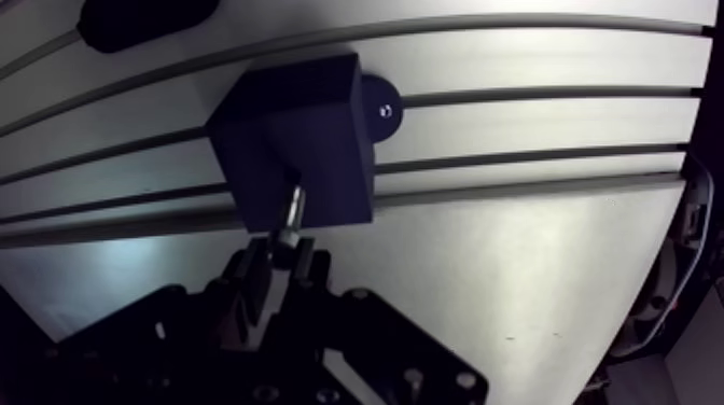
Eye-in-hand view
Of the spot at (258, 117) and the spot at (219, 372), the spot at (219, 372) is higher.
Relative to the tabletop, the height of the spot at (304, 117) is 6.9 centimeters.
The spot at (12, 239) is 0.0 centimeters above the tabletop.
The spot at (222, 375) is 20.0 centimeters above the tabletop.
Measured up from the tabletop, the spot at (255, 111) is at 6.3 centimeters.
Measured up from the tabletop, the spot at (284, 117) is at 6.9 centimeters.
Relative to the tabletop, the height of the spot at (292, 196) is 8.8 centimeters.
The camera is 24.5 centimeters above the tabletop.
